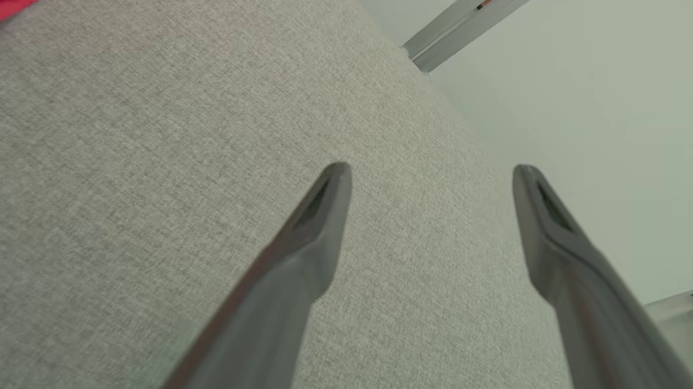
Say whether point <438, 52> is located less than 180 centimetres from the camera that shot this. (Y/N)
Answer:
Y
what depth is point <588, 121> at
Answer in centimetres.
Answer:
72.9 centimetres
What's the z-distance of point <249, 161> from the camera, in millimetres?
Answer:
210 millimetres
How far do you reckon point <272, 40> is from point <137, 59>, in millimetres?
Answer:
88 millimetres
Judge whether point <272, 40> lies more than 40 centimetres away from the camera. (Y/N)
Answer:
N
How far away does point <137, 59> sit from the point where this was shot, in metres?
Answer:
0.194 metres
